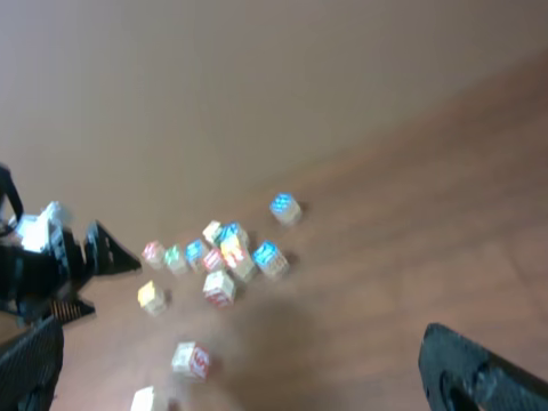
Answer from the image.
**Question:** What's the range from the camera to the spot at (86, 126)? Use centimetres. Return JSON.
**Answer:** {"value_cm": 61.4}

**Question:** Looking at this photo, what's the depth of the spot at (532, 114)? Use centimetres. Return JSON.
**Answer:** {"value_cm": 45.7}

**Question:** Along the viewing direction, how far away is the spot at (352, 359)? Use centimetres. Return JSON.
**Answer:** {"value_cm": 34.9}

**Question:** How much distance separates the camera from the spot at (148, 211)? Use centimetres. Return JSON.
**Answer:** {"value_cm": 72.3}

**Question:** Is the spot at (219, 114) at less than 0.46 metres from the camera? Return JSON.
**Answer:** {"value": false}

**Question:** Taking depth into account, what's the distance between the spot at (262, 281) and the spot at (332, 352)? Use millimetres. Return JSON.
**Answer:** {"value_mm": 161}

